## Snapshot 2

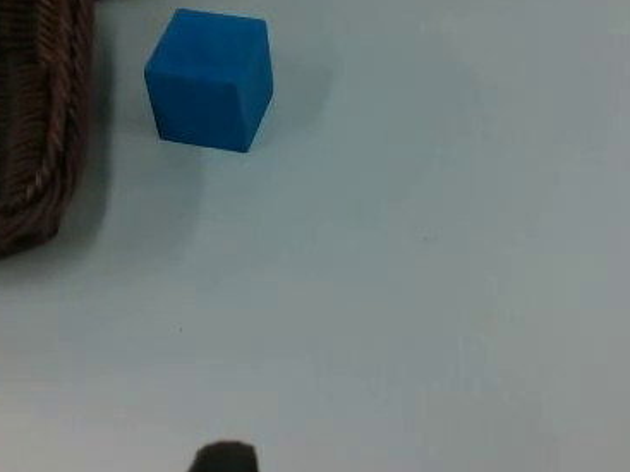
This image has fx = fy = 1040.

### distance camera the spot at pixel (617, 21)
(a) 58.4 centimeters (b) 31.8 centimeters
(a) 58.4 centimeters

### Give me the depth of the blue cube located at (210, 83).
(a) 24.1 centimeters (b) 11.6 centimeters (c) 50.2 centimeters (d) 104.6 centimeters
(c) 50.2 centimeters

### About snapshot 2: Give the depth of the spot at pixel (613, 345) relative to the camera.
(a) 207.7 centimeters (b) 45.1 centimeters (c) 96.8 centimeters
(b) 45.1 centimeters

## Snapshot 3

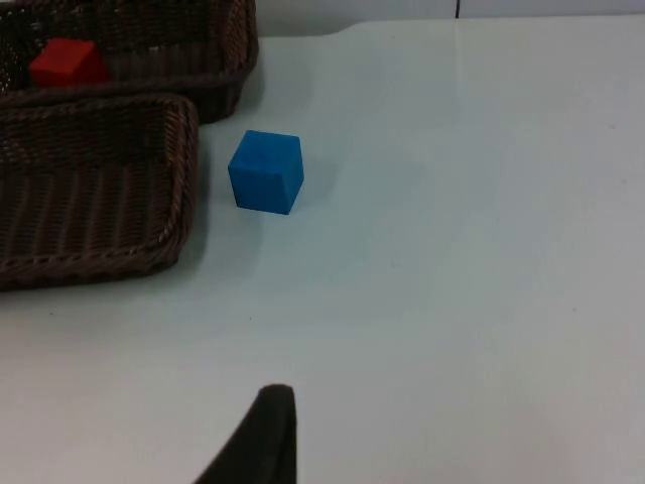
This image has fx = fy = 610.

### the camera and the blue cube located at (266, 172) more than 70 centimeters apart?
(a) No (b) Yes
(a) No

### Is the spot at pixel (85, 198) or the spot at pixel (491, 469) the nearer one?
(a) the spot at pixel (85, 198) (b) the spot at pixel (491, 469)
(b) the spot at pixel (491, 469)

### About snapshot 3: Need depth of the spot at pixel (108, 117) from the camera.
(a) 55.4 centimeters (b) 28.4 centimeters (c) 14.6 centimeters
(a) 55.4 centimeters

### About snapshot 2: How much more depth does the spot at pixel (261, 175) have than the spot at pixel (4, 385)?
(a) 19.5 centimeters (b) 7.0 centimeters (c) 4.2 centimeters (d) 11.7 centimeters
(b) 7.0 centimeters

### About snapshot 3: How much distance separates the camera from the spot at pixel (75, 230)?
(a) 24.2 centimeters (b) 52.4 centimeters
(b) 52.4 centimeters

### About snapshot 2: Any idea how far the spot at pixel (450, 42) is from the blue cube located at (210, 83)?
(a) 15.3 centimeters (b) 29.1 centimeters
(a) 15.3 centimeters

